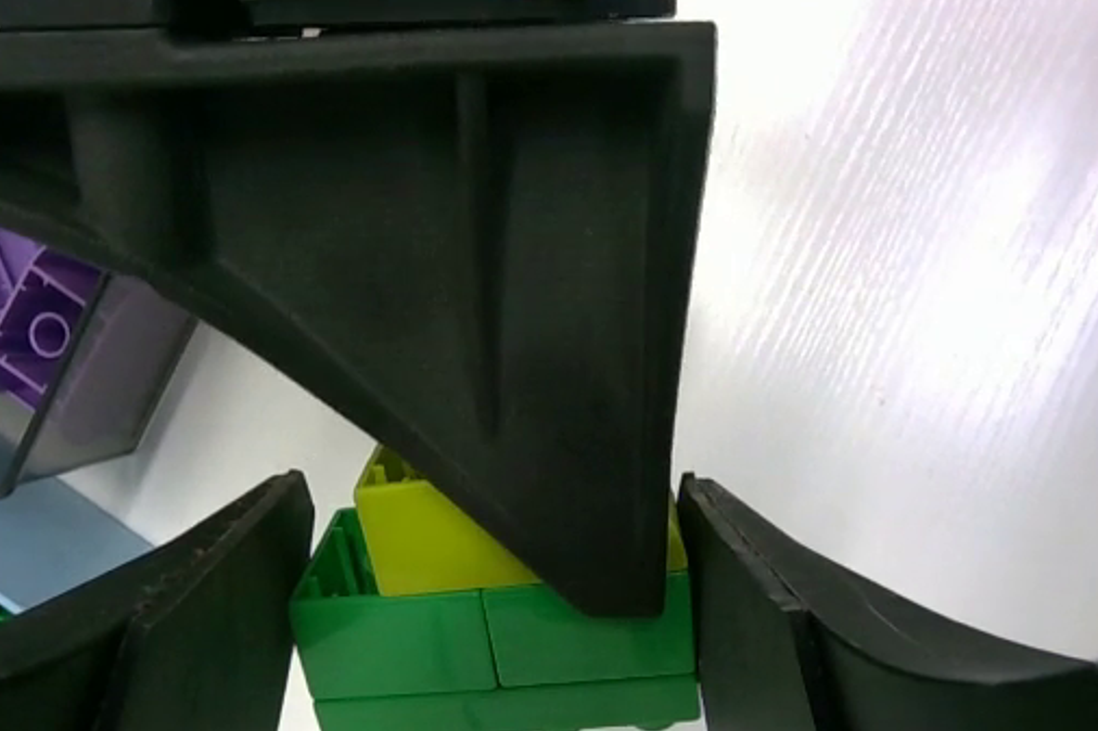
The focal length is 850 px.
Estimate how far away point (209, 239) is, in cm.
9.3
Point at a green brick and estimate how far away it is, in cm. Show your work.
Pixel: (365, 647)
Opposite edges: (291, 607), (481, 597)
Size in pixels = √((481 - 291)² + (607 - 597)²) = 190 px
True size ≈ 2.9 cm
Distance from the camera = focal length × true size / size in pixels = 850 × 2.9 / 190 = 13.0 cm
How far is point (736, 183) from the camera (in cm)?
26.0
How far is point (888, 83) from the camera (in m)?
0.25
